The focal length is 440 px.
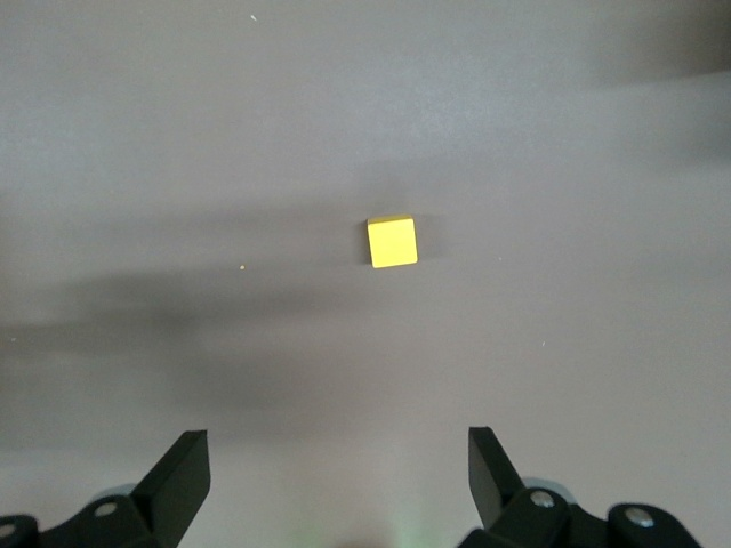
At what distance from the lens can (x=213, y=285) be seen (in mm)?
543

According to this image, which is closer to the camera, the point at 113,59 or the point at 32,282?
the point at 113,59

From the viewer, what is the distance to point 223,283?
1.778 feet

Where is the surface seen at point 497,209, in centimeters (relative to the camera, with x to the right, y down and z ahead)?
(15.2, -7.8, 51.9)

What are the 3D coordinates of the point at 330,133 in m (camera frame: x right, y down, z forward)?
(-0.042, -0.160, 0.496)

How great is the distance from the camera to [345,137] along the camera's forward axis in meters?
0.50

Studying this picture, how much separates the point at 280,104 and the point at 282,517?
1.845ft

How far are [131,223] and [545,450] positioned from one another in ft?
2.02

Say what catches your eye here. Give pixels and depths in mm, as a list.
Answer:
- block [391,240]: 484 mm

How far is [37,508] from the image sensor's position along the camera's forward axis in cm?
63.1

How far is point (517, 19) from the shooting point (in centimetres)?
46.5

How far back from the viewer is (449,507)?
24.94 inches

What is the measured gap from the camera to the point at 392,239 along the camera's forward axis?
0.48 m

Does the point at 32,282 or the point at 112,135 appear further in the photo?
the point at 32,282

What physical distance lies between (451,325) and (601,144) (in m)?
0.27

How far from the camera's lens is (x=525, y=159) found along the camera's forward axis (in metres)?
0.50

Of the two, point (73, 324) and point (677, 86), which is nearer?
point (677, 86)

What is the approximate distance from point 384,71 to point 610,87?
0.25 m
